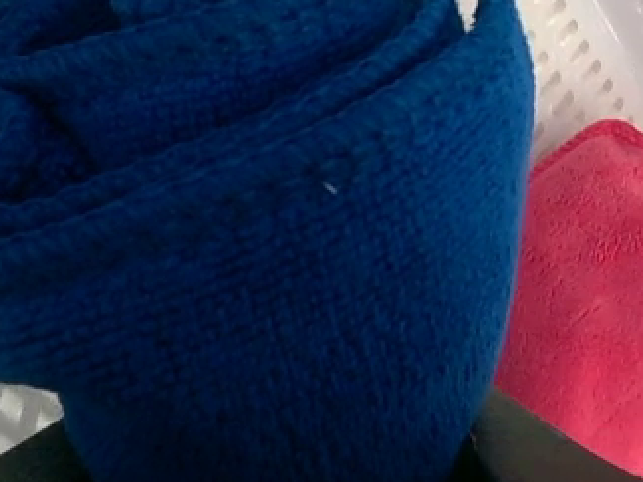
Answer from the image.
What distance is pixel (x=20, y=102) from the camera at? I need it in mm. around 72 mm
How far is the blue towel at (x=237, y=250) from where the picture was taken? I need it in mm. around 65 mm
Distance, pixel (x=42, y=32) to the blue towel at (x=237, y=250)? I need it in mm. around 38 mm
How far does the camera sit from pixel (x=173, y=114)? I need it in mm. around 70 mm
